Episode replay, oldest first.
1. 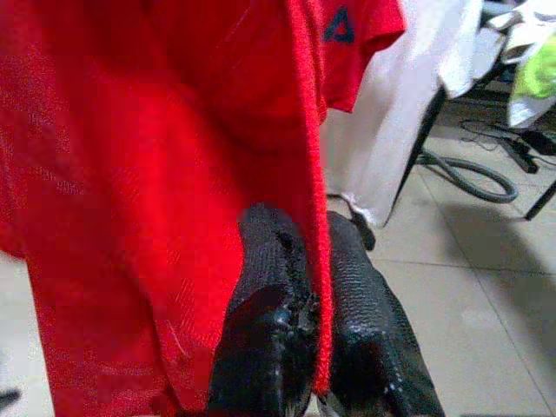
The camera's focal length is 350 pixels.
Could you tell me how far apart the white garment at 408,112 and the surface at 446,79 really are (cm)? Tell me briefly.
~12.8 cm
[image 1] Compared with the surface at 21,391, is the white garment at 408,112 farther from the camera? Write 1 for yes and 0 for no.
1
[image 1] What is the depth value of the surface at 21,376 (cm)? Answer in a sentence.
It's about 75.9 cm away.
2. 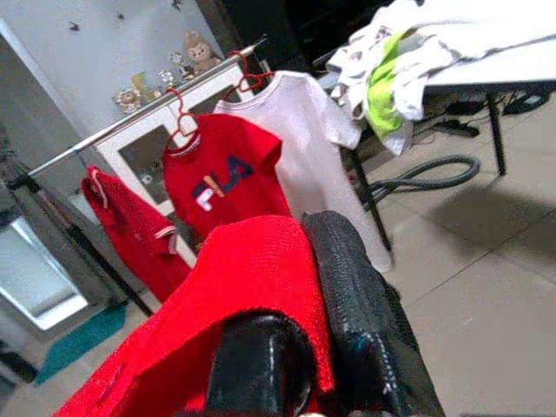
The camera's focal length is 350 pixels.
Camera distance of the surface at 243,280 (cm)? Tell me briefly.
Roughly 6.3 cm from the viewpoint.
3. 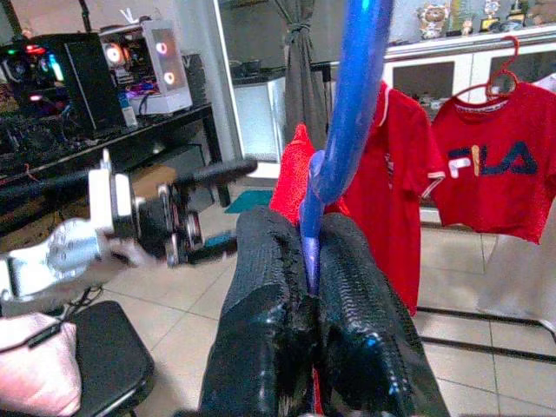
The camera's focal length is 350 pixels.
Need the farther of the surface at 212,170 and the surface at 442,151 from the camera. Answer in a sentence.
The more distant is the surface at 442,151.
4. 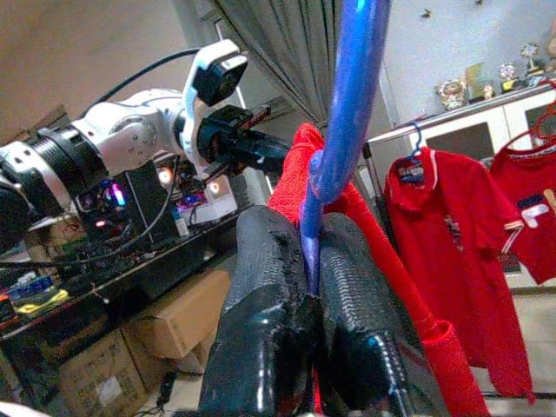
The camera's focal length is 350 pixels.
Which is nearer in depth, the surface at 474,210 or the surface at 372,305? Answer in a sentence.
I'd say the surface at 372,305.
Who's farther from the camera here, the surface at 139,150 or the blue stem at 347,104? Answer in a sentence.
The surface at 139,150 is deeper.
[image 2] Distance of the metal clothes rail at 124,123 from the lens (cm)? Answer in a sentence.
I'd say 92.6 cm.
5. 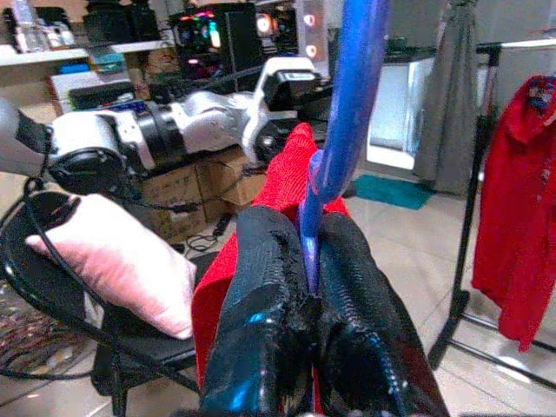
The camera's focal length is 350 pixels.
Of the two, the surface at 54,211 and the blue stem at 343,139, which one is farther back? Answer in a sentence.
The surface at 54,211 is the more distant one.
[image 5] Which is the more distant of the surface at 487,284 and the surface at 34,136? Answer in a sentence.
That's the surface at 487,284.
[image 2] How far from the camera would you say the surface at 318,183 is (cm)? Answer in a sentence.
I'd say 107.5 cm.
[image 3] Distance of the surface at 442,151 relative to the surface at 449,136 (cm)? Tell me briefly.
About 4.3 cm.
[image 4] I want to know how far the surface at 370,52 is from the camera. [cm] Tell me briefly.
Roughly 5.3 cm from the viewpoint.
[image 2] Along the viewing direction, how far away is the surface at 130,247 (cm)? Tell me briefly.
About 103.3 cm from the camera.
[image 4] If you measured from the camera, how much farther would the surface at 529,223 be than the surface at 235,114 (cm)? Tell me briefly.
52.2 cm farther.
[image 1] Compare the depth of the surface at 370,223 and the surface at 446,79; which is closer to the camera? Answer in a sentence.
The surface at 446,79 is closest.
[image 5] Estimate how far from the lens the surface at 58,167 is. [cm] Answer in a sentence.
I'd say 33.2 cm.
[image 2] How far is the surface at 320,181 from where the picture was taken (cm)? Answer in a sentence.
It's about 106.5 cm away.
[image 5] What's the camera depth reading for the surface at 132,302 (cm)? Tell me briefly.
Maybe 81.6 cm.
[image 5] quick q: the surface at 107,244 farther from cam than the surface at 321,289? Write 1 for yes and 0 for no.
1
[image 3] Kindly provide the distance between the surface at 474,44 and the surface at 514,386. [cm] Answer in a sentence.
That's roughly 89.4 cm.
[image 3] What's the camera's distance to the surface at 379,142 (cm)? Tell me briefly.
96.5 cm from the camera.
